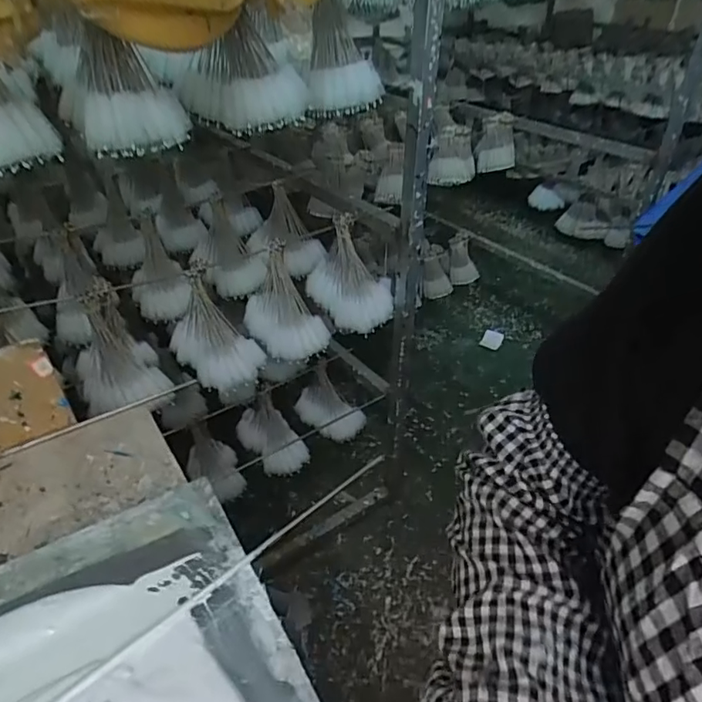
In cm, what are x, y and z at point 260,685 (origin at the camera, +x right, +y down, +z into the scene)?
(-6.7, 24.6, 39.7)

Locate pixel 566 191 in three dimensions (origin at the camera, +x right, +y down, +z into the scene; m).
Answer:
(0.840, -0.621, 2.098)

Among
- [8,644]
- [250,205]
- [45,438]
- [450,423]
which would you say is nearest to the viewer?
[8,644]

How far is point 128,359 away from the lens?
0.80 meters

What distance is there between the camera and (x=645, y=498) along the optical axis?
250mm

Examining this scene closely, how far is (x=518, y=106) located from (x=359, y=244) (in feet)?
4.16

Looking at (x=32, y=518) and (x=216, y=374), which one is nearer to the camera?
(x=32, y=518)

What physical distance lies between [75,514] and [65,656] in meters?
0.14

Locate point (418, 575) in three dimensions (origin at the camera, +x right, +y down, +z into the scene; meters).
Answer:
(0.149, 0.495, 1.189)

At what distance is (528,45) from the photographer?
188.0 cm

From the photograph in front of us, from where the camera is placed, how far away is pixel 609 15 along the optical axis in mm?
2060

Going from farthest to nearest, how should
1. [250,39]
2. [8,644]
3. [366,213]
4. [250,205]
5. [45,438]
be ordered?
[250,205]
[366,213]
[250,39]
[45,438]
[8,644]

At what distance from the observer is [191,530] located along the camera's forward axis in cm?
49.9

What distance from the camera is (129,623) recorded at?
428 mm

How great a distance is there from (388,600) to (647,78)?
5.618 ft

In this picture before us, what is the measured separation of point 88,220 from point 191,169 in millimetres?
299

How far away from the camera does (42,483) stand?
548 mm

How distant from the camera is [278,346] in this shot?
931 millimetres

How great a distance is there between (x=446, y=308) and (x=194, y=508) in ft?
5.04

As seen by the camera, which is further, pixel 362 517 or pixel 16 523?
pixel 362 517

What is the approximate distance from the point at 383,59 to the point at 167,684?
241.4 centimetres

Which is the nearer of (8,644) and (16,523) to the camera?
(8,644)

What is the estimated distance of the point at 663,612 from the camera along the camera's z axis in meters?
0.23
